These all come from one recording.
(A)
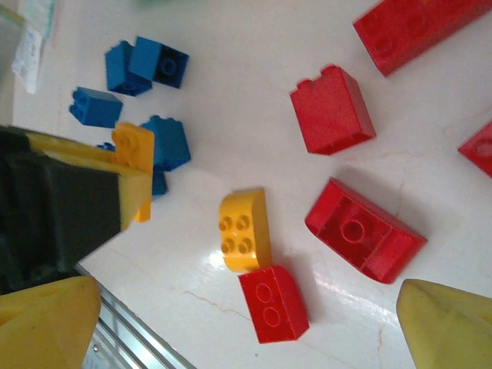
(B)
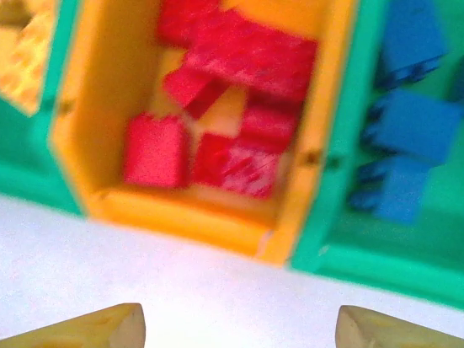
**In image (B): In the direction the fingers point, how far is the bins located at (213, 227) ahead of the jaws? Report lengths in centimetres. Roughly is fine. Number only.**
8

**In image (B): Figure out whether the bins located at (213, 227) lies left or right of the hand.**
left

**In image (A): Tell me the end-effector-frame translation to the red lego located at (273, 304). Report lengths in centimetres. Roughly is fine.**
2 right, 9 down, 7 forward

